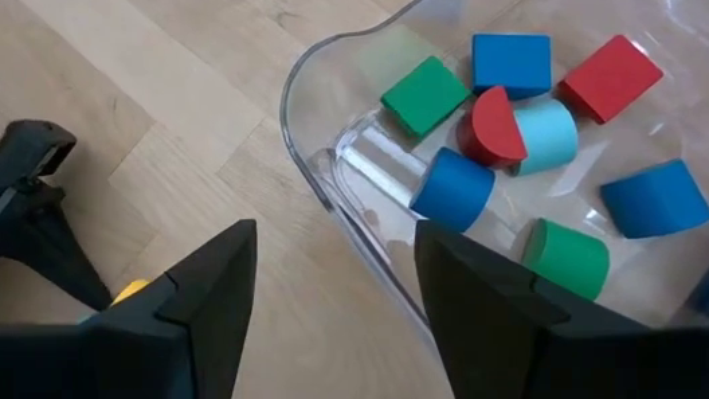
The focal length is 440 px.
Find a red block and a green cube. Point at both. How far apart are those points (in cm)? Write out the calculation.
Red block: at (617, 75), depth ≈ 21.8 cm
Green cube: at (424, 97), depth ≈ 22.7 cm
Gap in the image plane ≈ 9.5 cm
Depth gap = 22.7 - 21.8 = 0.9 cm
Distance = √(gap in the image plane² + depth gap²) = √(9.5² + 0.9²) = 9.5 cm
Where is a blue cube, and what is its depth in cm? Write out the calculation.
Pixel: (512, 57)
Edge pixels: (473, 67), (551, 67)
Span in pixels = 551 - 473 = 78 px
Physical span ≈ 3.9 cm
Depth = focal length · physical span / span in pixels = 440 · 3.9 / 78 = 22.0 cm
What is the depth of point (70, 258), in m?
0.24
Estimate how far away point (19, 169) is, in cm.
21.4
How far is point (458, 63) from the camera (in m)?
0.25
